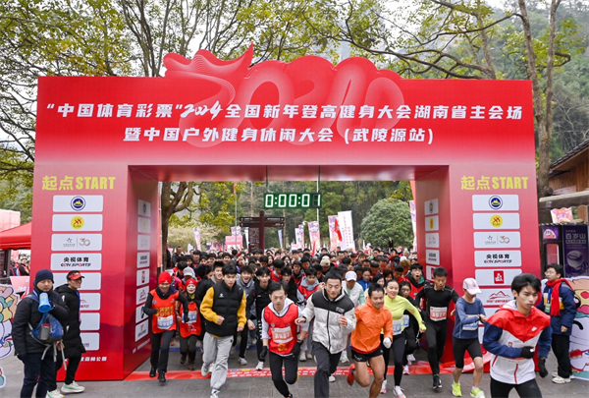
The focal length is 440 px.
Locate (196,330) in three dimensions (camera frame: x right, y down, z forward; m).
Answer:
(-1.80, 2.42, 8.10)

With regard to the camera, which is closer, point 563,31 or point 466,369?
point 466,369

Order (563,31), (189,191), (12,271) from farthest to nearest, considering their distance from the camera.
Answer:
1. (12,271)
2. (189,191)
3. (563,31)

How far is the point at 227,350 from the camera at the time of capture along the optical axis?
6.26 meters

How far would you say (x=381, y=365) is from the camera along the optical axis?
566 cm

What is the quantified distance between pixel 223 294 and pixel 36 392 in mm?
2600

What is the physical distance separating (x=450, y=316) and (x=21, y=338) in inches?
257

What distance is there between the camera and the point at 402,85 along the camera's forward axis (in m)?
7.89

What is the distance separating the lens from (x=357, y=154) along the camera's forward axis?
25.8 feet

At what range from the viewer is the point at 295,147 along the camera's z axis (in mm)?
7840

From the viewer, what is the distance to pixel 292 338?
569 cm

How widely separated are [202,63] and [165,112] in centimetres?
109

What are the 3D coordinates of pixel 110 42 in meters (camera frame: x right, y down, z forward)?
(-4.77, -4.04, 11.42)

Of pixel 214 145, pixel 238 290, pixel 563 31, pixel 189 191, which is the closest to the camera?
pixel 238 290

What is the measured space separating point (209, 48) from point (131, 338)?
9350 millimetres

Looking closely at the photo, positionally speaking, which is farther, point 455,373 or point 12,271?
point 12,271

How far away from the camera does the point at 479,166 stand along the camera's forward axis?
786 centimetres

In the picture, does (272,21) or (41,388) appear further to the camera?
(272,21)

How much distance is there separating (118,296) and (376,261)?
531 centimetres

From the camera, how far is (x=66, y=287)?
643 cm

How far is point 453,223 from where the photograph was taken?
7.81 metres

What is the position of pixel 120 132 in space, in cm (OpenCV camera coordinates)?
(-302, -116, 765)

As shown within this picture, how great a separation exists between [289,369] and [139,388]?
108 inches
